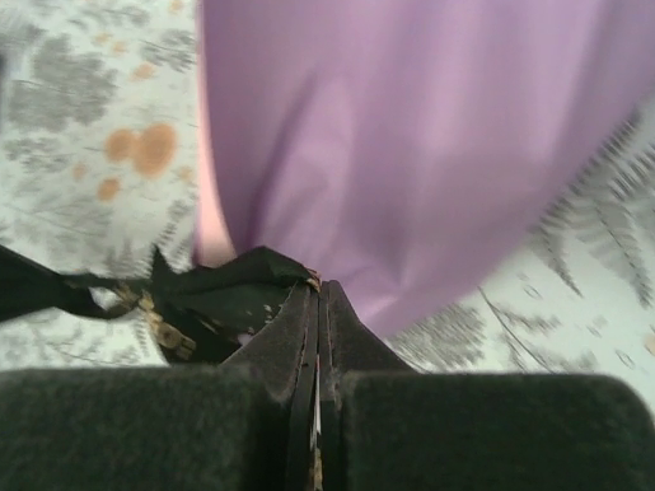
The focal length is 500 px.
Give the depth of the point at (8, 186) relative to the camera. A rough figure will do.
19 in

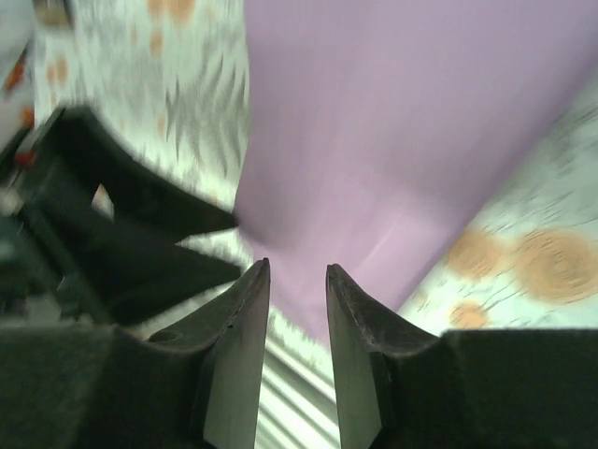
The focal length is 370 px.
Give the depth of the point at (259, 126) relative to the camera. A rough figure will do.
12 in

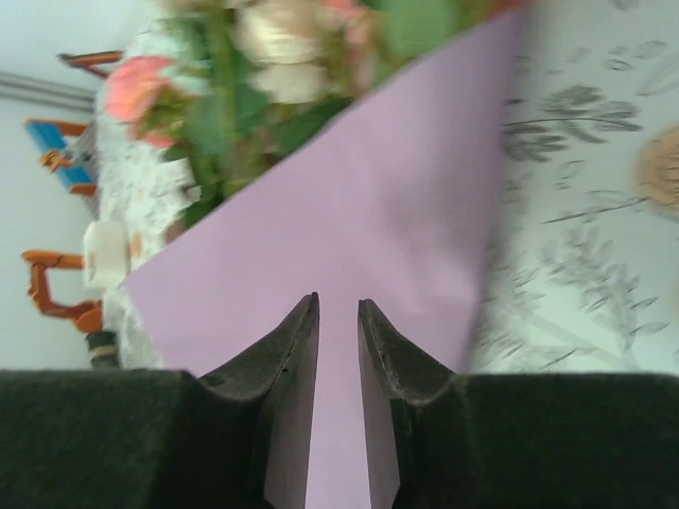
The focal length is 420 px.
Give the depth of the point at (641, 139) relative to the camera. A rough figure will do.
5 in

